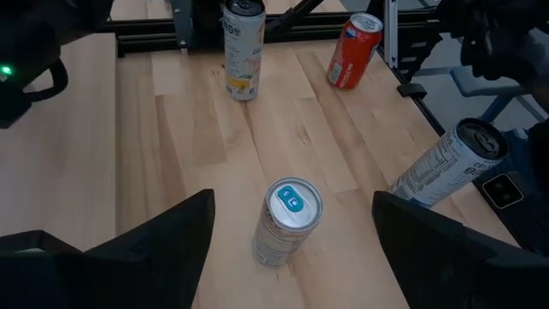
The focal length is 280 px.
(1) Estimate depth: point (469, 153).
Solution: Around 0.28 meters
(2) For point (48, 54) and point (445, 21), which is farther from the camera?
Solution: Point (445, 21)
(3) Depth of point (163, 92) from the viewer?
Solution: Around 0.47 meters
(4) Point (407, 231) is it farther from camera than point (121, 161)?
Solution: No
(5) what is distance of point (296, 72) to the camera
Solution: Around 0.55 meters
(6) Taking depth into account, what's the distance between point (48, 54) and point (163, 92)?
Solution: Around 0.29 meters
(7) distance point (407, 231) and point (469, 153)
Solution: Around 0.25 meters
